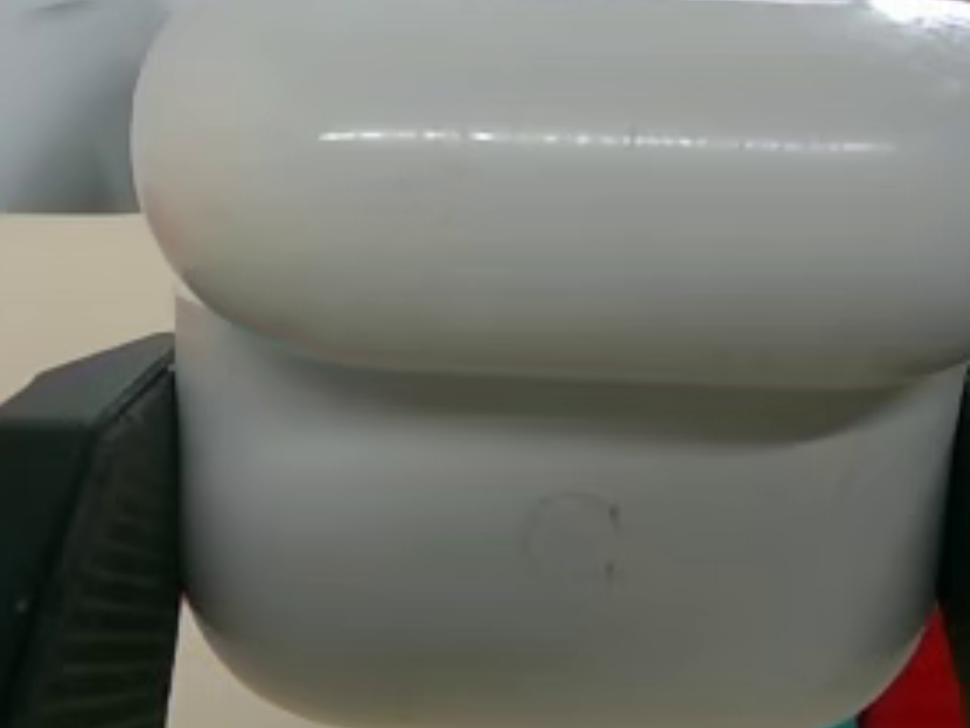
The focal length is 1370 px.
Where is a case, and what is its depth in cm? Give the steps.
Position in the image: (618, 365)
Opposite edges: (177, 344), (960, 381)
Span in the image = sqrt((960 - 177)**2 + (381 - 344)**2) = 784 px
True span ~ 4.9 cm
Depth = focal length * true span / span in the image = 1370 * 4.9 / 784 = 8.6 cm
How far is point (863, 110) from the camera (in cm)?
7.5
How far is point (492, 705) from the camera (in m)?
0.088
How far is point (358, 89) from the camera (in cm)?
7.7
